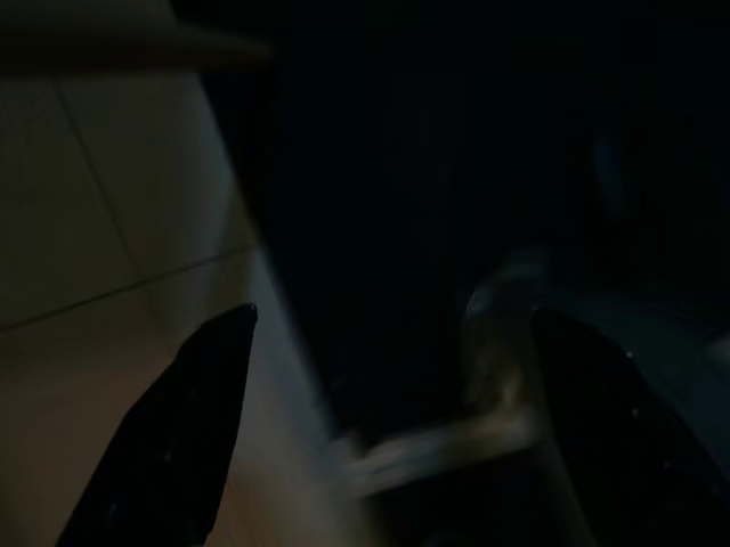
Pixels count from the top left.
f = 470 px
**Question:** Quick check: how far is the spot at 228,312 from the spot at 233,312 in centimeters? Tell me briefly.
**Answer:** Looks like 0.1 cm.

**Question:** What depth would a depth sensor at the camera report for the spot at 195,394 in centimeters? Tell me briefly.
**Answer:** 7.5 cm from the camera.

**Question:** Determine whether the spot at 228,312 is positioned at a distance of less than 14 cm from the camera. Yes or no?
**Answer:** Yes.

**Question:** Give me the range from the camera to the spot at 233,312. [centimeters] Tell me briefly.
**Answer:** 9.9 cm or so.

